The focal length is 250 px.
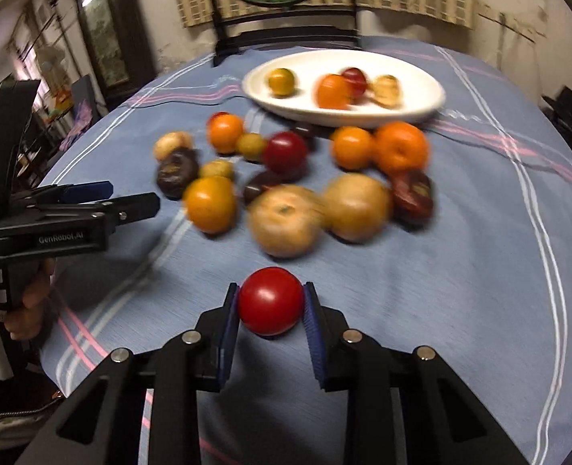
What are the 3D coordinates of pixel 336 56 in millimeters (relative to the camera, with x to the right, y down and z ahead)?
(88, -292, 331)

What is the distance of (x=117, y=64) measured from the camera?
1.080 m

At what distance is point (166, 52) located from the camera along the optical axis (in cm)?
116.6

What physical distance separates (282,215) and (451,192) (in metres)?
0.142

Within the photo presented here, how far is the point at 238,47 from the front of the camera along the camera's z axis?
0.525 meters

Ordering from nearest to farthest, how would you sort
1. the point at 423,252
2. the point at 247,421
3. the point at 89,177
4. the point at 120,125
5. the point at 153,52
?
the point at 247,421 < the point at 423,252 < the point at 89,177 < the point at 120,125 < the point at 153,52

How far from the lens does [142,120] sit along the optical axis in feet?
1.085

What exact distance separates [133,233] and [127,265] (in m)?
0.033

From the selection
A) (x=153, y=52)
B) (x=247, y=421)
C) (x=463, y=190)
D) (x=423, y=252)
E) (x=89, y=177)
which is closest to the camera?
(x=247, y=421)

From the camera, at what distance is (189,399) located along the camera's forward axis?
0.158 ft

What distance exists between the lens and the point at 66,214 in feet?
0.293

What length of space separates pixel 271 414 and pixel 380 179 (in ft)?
0.582

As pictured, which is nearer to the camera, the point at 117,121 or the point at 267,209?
the point at 267,209

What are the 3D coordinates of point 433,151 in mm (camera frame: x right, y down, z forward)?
(142, -77, 197)

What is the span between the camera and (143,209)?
152 mm

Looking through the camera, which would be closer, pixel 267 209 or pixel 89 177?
pixel 267 209

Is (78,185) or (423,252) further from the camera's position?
(78,185)

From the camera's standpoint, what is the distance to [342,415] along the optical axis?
9.2cm

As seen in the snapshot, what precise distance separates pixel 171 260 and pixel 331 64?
0.374 metres

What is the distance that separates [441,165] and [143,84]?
5.656 feet

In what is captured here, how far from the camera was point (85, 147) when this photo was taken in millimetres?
319

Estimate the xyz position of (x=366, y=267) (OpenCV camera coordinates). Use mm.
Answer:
(48, 21, 141)

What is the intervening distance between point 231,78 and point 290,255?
339 millimetres
